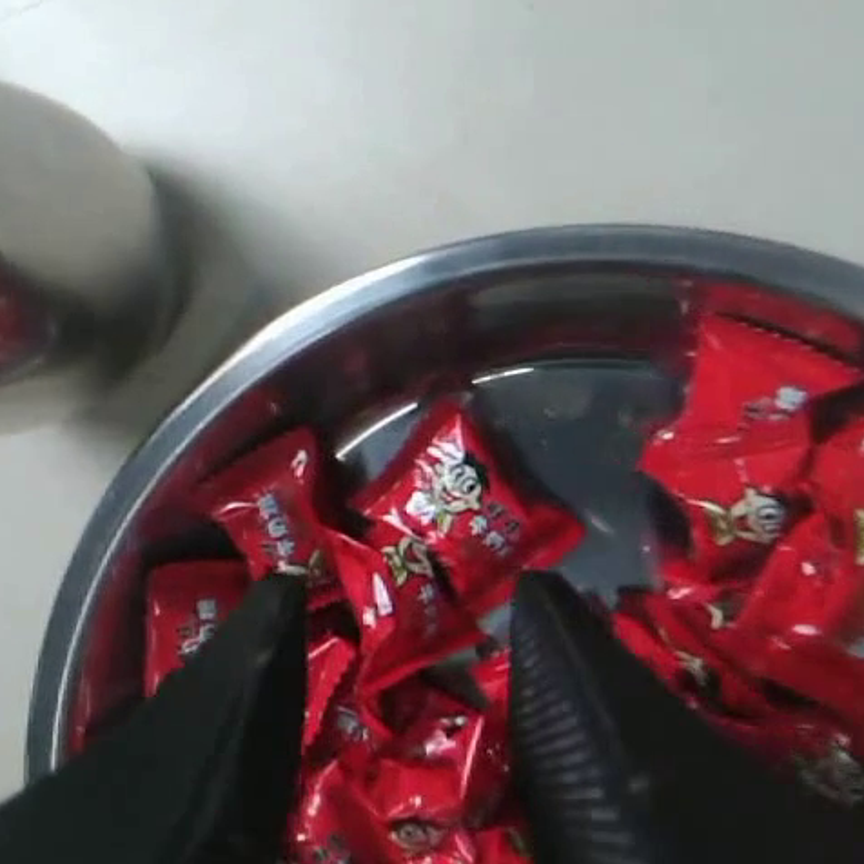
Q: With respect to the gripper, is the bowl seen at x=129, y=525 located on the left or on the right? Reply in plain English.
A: It's left for the bowl seen at x=129, y=525.
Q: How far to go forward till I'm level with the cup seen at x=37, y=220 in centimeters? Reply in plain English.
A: 5.6 cm ahead.
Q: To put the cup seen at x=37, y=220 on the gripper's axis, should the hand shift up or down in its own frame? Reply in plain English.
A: It's up.
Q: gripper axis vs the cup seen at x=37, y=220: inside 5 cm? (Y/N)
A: N
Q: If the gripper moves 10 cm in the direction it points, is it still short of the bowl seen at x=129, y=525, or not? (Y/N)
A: N
